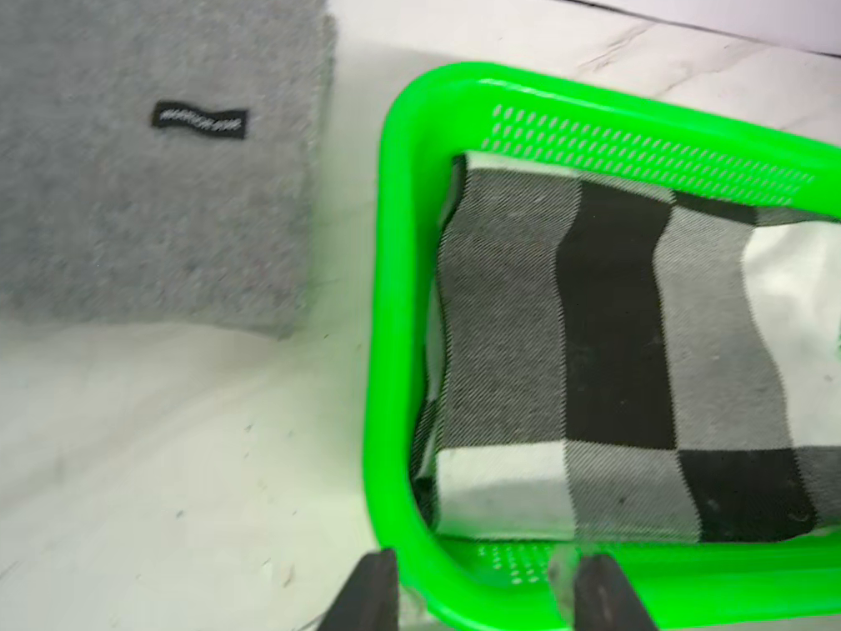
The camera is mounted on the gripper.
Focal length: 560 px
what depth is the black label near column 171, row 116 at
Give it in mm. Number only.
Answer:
302
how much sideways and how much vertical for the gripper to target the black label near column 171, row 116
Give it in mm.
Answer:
176 left, 20 up
